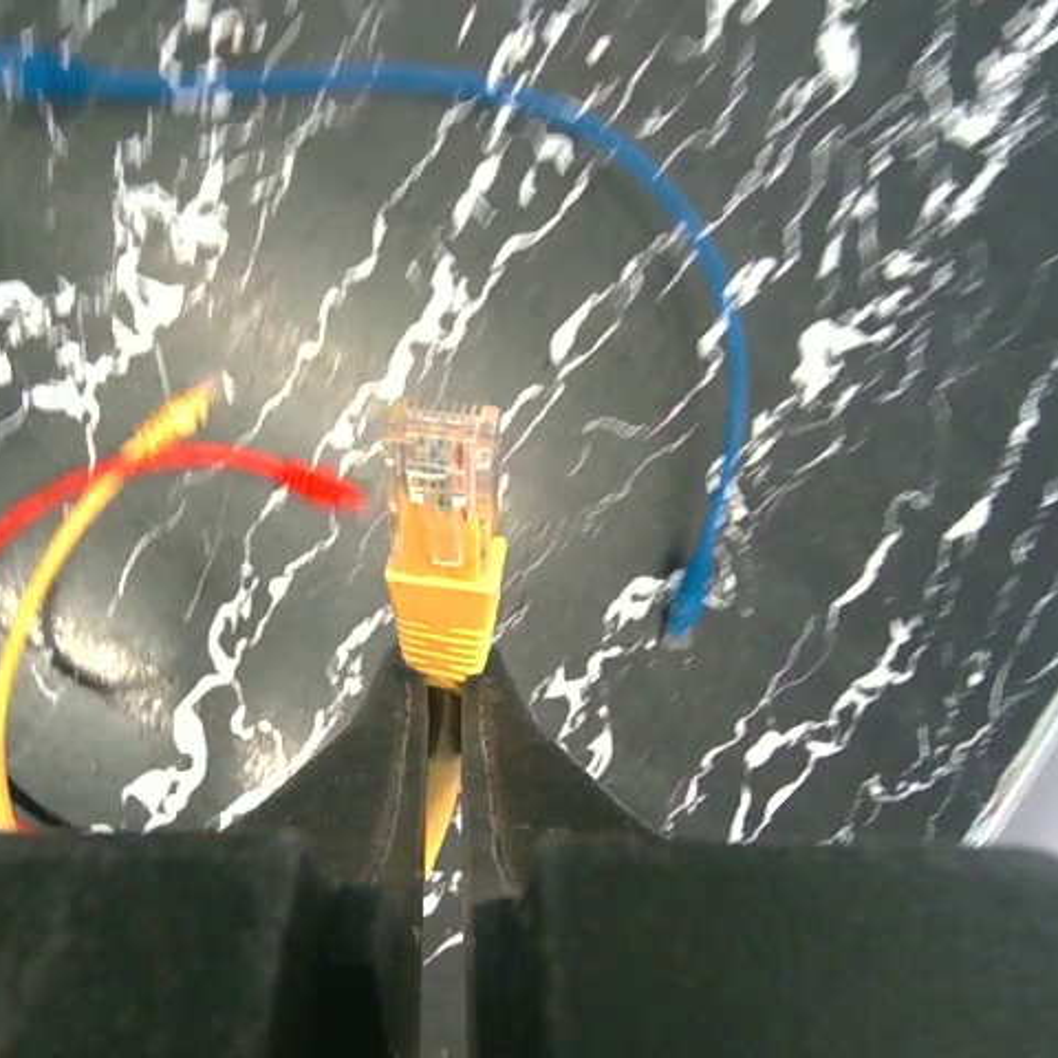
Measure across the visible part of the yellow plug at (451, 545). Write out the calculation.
Physical size ≈ 1.3 cm
Opposite edges: (392, 547), (505, 545)
Size in pixels = sqrt((505 - 392)^2 + (547 - 545)^2) = 113 px
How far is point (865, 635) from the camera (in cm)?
48.3
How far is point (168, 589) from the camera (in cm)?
38.6
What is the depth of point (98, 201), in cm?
36.3
